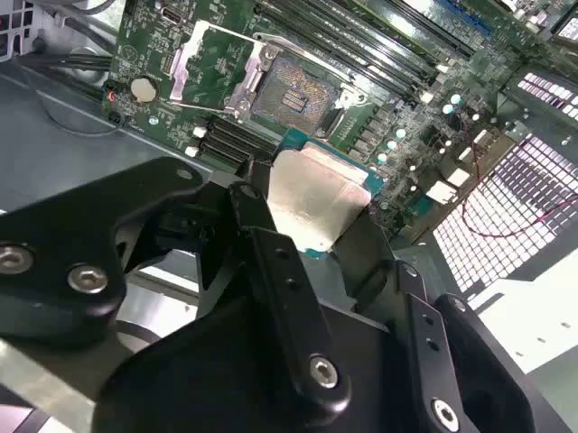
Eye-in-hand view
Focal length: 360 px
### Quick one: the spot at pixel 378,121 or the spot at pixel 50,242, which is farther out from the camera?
spot at pixel 378,121

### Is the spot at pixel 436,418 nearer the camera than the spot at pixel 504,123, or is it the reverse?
spot at pixel 436,418

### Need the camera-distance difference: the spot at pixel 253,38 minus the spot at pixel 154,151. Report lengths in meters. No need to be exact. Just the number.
-0.04

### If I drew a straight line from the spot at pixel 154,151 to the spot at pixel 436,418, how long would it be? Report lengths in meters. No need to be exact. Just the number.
0.30

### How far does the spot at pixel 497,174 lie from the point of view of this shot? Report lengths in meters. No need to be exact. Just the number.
0.28

